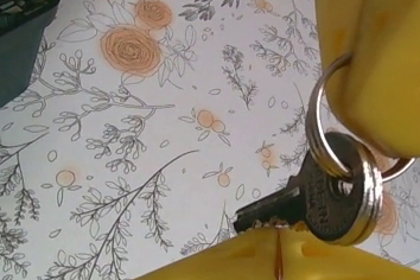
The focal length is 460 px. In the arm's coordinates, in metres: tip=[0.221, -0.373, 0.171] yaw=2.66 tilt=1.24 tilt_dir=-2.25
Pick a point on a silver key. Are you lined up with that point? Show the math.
Silver key: at (338, 202)
Where the gripper would land if it went straight down: (280, 246)
Error right in the picture ≈ -0.007 m (measured parallel to the ground, though from here the point appears right of the landing spot)
Error up in the picture ≈ -0.005 m (measured parallel to the ground, though from here the point appears above the landing spot)
Picture right, in the arm's axes = (cos(yaw), sin(yaw)) = (cos(2.66), sin(2.66)) = (-0.886, 0.463)
Picture up, in the arm's axes = (-sin(yaw), cos(yaw)) = (-0.463, -0.886)
Move = error right · picture right + error up · picture up = -0.007 · (-0.886, 0.463) + (-0.005) · (-0.463, -0.886) = (0.009, 0.001) m
Goal = tip + move = (0.221, -0.373) + (0.009, 0.001) = (0.230, -0.372) m
Distance to move = √(0.009² + 0.001²) = 0.009 m
Lined up (within 0.02 m)? 0.009 < 0.02, so yes
